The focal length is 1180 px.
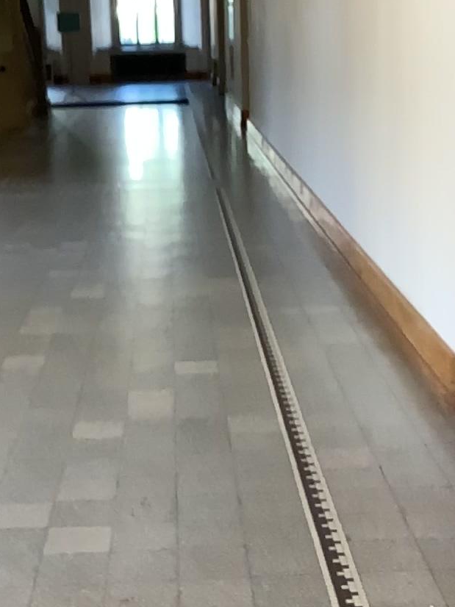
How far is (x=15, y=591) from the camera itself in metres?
3.22

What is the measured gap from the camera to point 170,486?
3.91m

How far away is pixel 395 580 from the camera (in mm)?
3227

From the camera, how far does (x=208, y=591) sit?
126 inches

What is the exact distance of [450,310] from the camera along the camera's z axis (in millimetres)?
4607

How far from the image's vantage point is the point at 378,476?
395cm

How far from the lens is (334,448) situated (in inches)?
165

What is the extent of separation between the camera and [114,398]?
480 centimetres
